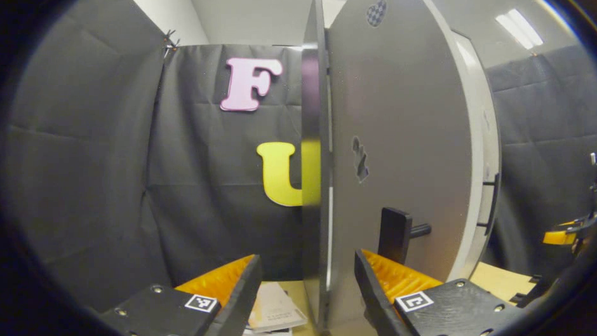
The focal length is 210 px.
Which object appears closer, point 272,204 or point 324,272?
point 324,272

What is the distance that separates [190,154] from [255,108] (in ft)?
1.26

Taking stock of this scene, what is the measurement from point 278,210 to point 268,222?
0.262 ft

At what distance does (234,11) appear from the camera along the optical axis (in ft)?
4.49

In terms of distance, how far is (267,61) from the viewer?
0.90 m

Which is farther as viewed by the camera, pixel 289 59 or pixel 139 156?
pixel 289 59

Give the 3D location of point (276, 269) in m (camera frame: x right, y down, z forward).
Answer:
(-0.114, 0.590, 0.913)

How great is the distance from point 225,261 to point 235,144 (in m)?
0.64

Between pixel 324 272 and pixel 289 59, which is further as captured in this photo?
pixel 289 59

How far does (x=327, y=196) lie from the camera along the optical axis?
34.6 cm

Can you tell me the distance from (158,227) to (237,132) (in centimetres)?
62.9

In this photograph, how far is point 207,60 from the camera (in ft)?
2.74

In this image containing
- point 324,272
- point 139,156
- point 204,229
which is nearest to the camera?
point 324,272

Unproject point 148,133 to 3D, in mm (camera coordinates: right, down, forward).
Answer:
(-678, -161, 718)

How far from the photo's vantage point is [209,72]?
839 millimetres

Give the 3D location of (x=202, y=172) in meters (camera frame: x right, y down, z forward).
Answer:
(-0.424, 0.029, 0.831)

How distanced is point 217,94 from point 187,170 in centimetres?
42.8

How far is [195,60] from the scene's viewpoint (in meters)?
0.82

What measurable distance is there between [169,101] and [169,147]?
253 millimetres

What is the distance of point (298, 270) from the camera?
36.84 inches

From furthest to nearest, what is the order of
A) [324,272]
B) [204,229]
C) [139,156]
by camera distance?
1. [204,229]
2. [139,156]
3. [324,272]

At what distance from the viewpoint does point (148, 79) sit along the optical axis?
2.176 ft

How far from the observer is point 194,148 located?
82.3 cm
